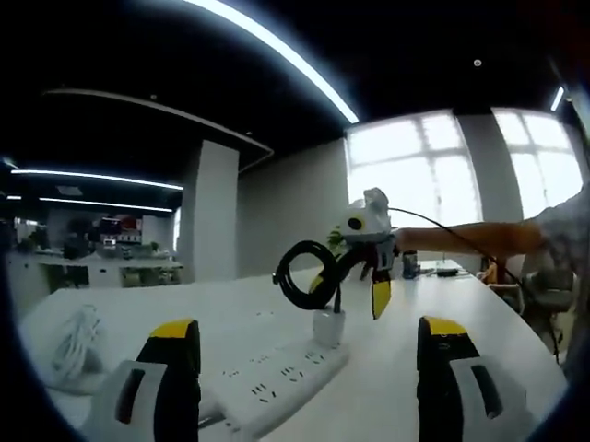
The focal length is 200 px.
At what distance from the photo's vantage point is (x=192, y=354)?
0.066 metres

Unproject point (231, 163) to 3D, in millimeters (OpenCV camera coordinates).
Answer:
(-1204, -1132, 2965)

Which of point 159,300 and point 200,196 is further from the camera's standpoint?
point 200,196

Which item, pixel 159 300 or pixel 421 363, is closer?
pixel 421 363

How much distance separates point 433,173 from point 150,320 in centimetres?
266.2

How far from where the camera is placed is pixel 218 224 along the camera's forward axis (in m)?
2.770

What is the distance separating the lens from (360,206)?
0.295 meters

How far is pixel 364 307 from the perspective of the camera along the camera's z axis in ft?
1.628

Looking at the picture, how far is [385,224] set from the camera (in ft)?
0.920

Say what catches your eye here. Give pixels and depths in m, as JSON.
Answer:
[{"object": "strip", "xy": [277, 377], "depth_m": 0.165}, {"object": "desk", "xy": [277, 322], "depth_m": 0.411}, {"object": "charger", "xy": [329, 326], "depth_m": 0.241}]

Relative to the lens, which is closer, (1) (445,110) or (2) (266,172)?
(1) (445,110)

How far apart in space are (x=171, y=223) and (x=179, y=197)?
66.8cm

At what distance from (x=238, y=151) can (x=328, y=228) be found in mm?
2074

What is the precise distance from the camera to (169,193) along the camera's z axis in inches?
161.96

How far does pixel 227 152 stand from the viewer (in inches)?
113.19

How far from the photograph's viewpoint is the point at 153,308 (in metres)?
0.404

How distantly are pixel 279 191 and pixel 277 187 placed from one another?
0.089m

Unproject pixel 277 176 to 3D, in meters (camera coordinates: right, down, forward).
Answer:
(-0.450, -0.951, 3.272)
